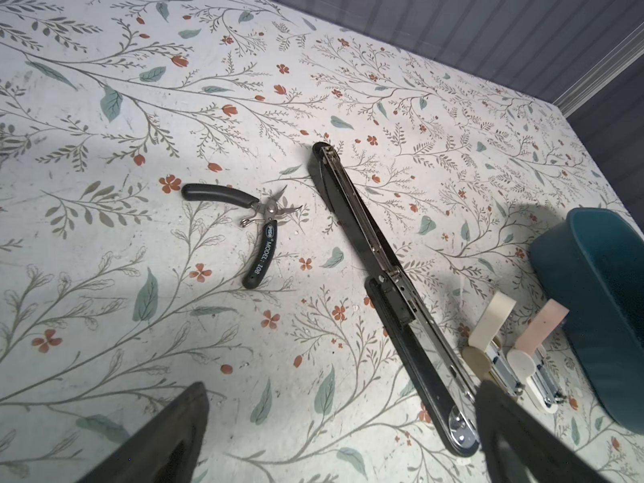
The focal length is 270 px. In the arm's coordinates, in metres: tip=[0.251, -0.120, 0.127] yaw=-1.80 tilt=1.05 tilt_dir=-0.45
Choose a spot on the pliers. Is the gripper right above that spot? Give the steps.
Pliers: at (197, 192)
Where the gripper would land: (279, 407)
Offset right in the picture ≈ -0.086 m
Offset up in the picture ≈ 0.143 m
Picture right, in the arm's axes = (cos(yaw), sin(yaw)) = (cos(-1.80), sin(-1.80)) = (-0.227, -0.974)
Picture up, in the arm's axes = (-sin(yaw), cos(yaw)) = (0.974, -0.227)
Move = offset right × picture right + offset up × picture up = -0.086 × (-0.227, -0.974) + 0.143 × (0.974, -0.227) = (0.159, 0.051) m
Goal = tip + move = (0.251, -0.120) + (0.159, 0.051) = (0.410, -0.069) m
Distance to move = √(0.159² + 0.051²) = 0.167 m
Lined up (within 0.02 m)? 0.167 ≥ 0.02, so no
